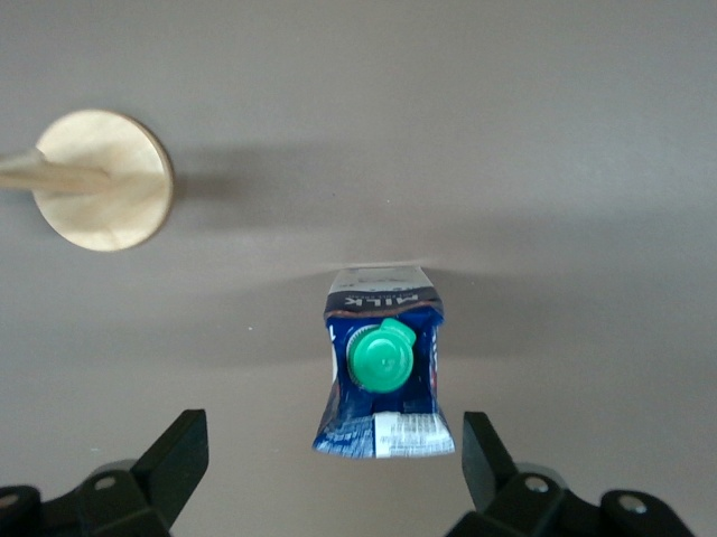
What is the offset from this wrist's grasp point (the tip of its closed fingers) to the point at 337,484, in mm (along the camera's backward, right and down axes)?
(-263, -14, 148)

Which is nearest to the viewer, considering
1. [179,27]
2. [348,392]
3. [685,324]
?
[348,392]

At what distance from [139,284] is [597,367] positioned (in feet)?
1.430

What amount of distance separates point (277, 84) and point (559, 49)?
9.58 inches

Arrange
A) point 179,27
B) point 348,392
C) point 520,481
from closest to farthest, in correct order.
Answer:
point 520,481
point 348,392
point 179,27

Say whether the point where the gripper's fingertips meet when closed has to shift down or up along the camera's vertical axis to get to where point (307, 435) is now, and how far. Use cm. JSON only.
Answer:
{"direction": "down", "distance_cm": 9.6}

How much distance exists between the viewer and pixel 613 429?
1.365 ft

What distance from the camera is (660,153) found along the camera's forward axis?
1.242 ft

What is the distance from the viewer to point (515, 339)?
1.327 feet

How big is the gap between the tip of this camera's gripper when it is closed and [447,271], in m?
0.256

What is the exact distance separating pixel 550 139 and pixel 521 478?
342mm

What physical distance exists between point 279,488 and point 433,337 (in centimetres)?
30.4

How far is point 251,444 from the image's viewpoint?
0.422 meters

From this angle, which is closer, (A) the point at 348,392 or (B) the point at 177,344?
(A) the point at 348,392

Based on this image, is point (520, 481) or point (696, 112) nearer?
point (520, 481)

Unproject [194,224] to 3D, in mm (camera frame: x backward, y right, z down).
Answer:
(-392, -152, -44)

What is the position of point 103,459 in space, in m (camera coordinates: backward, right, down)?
(-0.425, -0.256, 0.184)

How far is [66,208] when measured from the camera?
382mm

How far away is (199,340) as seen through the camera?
40.7cm

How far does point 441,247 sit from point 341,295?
0.168 meters

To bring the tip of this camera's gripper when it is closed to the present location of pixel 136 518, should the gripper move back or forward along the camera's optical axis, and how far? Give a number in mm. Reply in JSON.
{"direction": "back", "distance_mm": 79}

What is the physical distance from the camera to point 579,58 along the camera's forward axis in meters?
0.368

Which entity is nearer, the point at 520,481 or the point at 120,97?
the point at 520,481

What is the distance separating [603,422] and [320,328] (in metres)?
0.286

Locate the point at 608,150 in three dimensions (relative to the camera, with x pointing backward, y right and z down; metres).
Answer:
(-0.378, 0.217, -0.108)

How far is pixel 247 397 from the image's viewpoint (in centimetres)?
41.5

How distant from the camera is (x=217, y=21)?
0.366 meters
